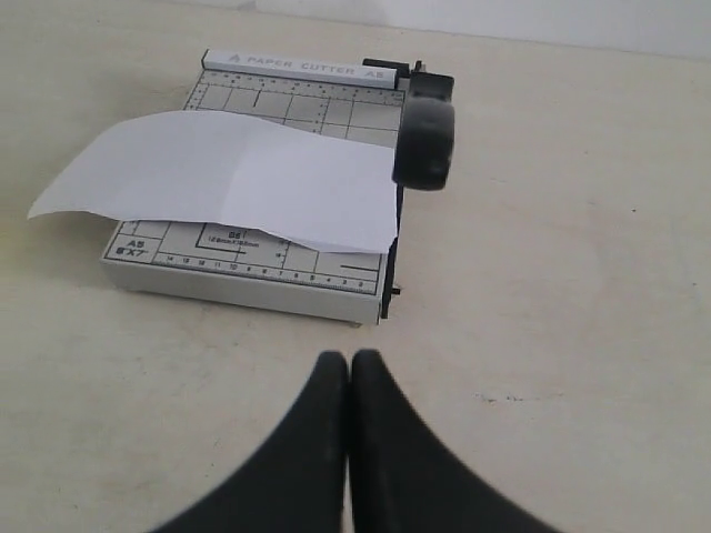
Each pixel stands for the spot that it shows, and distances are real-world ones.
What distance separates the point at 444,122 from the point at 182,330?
9.74 inches

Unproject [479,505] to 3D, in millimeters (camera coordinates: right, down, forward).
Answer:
(15, 32, 65)

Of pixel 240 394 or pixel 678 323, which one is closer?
pixel 240 394

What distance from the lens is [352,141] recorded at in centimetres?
41.8

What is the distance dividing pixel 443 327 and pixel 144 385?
19.0cm

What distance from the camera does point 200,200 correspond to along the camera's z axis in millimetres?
370

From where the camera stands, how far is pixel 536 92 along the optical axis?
1.691 feet

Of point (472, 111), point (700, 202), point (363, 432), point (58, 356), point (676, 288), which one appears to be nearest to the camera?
point (363, 432)

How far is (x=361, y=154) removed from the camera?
40.7 cm

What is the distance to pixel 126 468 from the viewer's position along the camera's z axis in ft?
1.000

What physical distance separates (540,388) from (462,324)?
0.196 feet

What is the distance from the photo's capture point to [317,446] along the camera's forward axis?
0.261ft

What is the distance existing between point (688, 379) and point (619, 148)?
0.208m

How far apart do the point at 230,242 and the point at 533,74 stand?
13.74 inches

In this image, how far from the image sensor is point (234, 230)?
0.361m

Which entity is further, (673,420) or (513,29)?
(513,29)

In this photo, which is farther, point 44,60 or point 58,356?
point 44,60

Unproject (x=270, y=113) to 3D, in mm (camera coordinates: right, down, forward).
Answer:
(-63, -97, 436)

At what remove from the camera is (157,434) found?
316mm

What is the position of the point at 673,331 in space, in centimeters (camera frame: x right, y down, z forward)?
(21.1, 6.2, 36.2)

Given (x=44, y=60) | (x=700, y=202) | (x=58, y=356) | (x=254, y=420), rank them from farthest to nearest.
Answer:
(x=44, y=60) → (x=700, y=202) → (x=58, y=356) → (x=254, y=420)

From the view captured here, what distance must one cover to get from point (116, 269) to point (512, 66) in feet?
1.339

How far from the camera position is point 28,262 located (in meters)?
0.388
